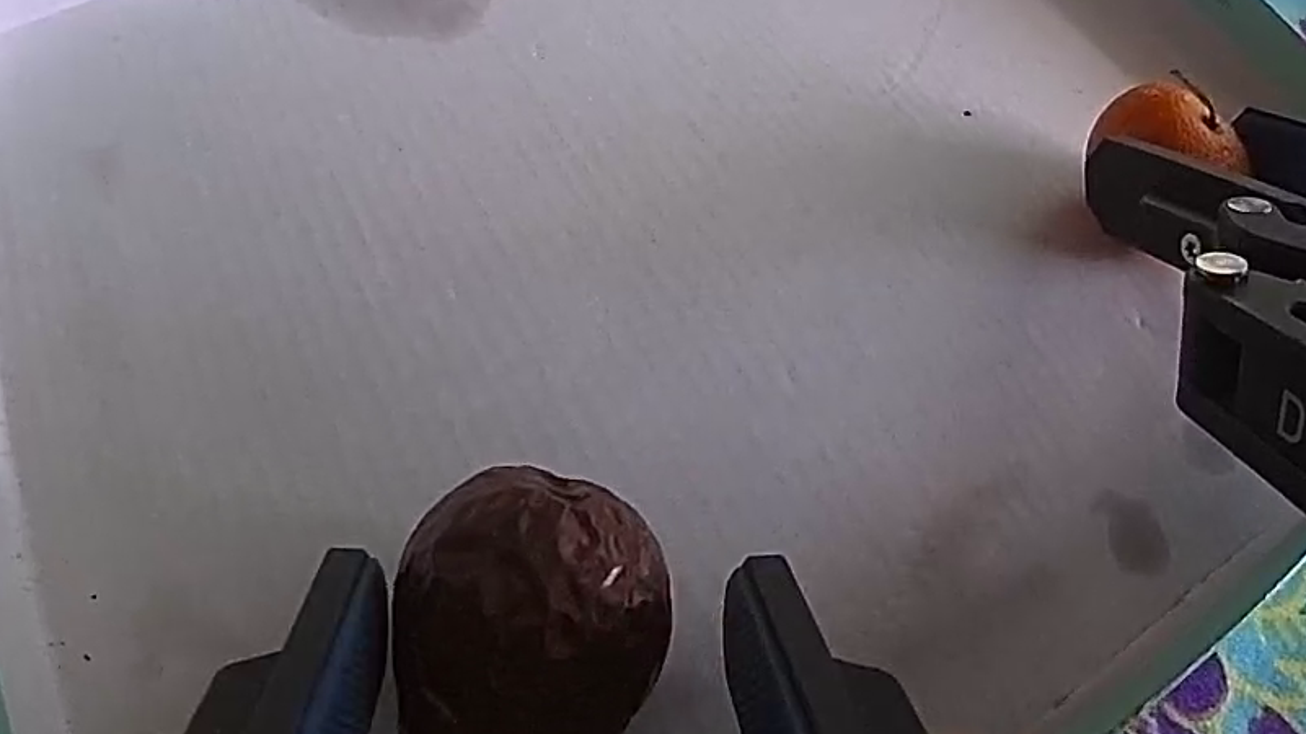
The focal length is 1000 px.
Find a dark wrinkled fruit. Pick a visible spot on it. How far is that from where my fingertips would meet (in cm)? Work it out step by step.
Where the fingertips would meet: at (543, 574), depth: about 13.1 cm
Dark wrinkled fruit: at (532, 594), depth: about 11.0 cm
Ahead = object depth - fingertip depth = 11.0 - 13.1 = -2.1 cm
Right of the fingertips: about -0.1 cm
Down from the fingertips: about -0.3 cm
Distance = sqrt(ahead^2 + right^2 + down^2) = sqrt((-2.1)^2 + (-0.1)^2 + (-0.3)^2) = 2.1 cm
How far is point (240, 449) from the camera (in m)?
0.151
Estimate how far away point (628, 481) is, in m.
0.152
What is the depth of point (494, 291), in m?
0.171
